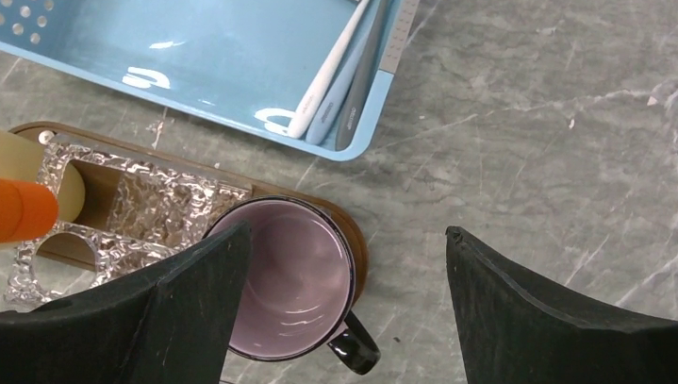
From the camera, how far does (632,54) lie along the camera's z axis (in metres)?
0.338

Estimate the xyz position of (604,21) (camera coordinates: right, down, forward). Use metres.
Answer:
(0.234, -0.150, 0.341)

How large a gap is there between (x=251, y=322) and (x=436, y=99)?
0.226 meters

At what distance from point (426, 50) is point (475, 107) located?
2.53 inches

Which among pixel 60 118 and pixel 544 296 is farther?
pixel 60 118

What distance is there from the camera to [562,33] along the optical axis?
1.121 feet

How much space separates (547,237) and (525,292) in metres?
0.285

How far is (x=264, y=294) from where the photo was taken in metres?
0.301

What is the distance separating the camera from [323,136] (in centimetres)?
33.7

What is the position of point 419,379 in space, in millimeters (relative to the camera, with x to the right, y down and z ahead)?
(65, 152, 331)

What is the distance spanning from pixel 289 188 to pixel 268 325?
119 millimetres

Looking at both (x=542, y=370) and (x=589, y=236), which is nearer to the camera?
(x=542, y=370)

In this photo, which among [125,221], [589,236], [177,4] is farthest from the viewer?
[177,4]

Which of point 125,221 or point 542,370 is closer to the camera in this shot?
point 542,370

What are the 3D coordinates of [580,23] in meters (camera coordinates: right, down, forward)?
(0.212, -0.148, 0.342)

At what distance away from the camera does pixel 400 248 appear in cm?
33.7

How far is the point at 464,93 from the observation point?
342mm

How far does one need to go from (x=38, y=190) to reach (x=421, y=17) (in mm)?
300

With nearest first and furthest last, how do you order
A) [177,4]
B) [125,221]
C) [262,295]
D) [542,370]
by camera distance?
[542,370]
[125,221]
[262,295]
[177,4]

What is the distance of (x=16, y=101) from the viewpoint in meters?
0.356

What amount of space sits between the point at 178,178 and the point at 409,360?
0.228 metres

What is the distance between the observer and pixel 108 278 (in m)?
0.238

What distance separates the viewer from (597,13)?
341 mm
